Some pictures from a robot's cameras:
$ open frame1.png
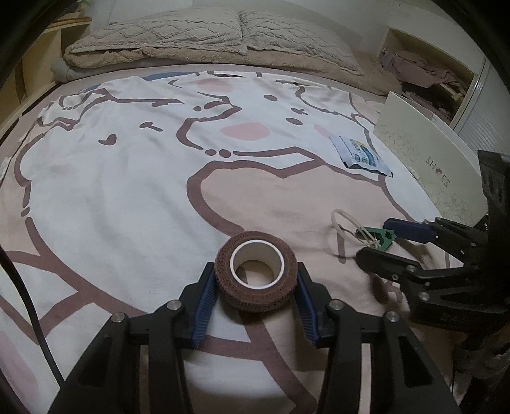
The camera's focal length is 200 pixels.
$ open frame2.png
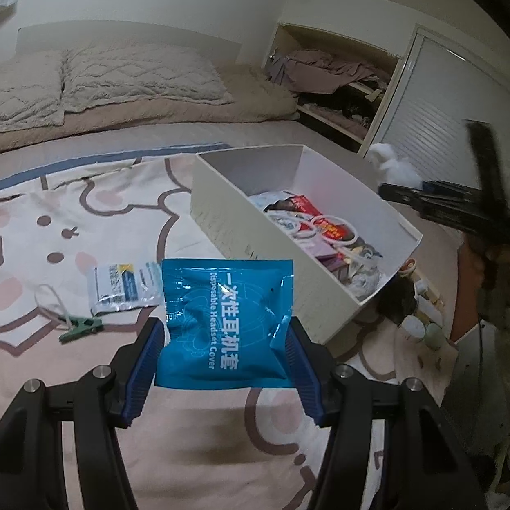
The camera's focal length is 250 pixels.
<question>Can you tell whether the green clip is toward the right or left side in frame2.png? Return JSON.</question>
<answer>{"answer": "left"}</answer>
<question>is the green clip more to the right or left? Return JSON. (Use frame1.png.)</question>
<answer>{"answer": "right"}</answer>
